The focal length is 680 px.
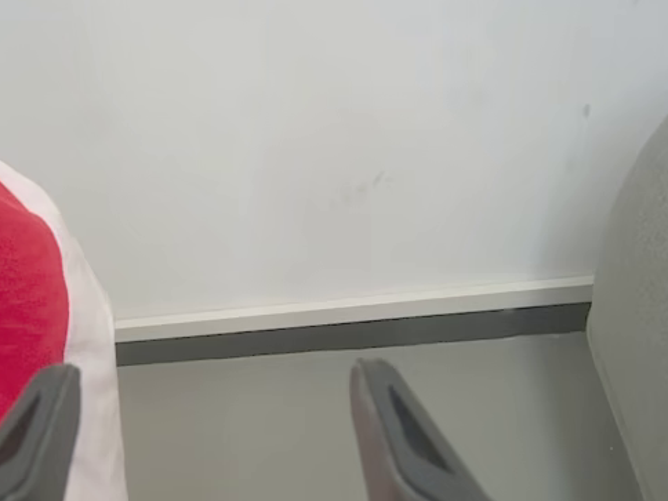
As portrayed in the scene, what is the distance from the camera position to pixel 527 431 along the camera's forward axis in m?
0.675

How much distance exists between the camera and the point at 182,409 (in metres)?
0.757

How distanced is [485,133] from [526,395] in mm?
267

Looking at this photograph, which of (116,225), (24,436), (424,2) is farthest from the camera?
(116,225)

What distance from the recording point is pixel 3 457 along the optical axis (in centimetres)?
8.6

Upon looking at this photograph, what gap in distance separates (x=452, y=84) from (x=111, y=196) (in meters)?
0.348

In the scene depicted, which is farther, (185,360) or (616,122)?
(185,360)

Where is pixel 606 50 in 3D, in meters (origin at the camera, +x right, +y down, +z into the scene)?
(0.222, -0.161, 0.620)

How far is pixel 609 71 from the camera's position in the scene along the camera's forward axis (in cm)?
63.0

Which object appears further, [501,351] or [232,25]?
[501,351]

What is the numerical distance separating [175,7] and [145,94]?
0.272ft

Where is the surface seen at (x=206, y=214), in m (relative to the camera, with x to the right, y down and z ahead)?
(-0.132, -0.038, 0.709)

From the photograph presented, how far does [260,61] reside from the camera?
24.63 inches

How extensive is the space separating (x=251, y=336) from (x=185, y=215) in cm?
16.9

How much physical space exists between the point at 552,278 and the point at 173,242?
402mm

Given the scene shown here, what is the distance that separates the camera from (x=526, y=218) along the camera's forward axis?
2.313 ft

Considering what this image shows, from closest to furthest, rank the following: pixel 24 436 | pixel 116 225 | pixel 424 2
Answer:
pixel 24 436
pixel 424 2
pixel 116 225

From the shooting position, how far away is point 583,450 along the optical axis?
64.6 centimetres

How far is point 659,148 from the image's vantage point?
1.734ft

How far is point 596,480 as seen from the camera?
618 millimetres

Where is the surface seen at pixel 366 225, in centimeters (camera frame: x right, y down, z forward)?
(3.2, -2.4, 71.3)

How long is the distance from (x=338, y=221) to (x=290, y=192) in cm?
5.8
